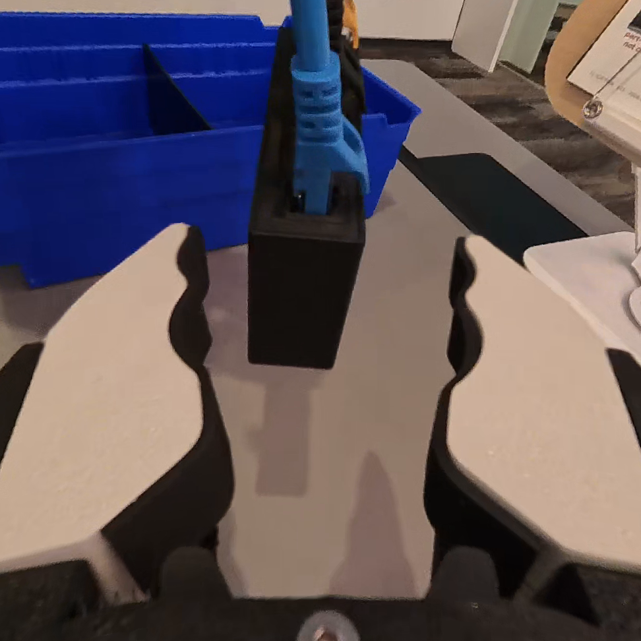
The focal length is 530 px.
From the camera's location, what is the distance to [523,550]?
65mm

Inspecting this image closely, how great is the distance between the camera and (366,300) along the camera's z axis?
378 millimetres

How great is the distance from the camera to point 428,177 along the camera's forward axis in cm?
51.8

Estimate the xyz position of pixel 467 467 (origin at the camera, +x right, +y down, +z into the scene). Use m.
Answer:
(0.019, 0.019, 0.071)

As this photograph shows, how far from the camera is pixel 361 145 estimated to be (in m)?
0.107

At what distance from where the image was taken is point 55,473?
0.230 feet

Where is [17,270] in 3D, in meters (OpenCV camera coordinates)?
(-0.194, -0.035, 0.345)

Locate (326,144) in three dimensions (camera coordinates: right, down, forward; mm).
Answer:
(1, -34, 96)

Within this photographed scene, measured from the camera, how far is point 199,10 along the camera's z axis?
101.23 inches

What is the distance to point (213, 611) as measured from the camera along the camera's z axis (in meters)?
0.054

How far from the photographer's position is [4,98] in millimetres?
415

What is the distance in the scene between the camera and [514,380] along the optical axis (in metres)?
0.084
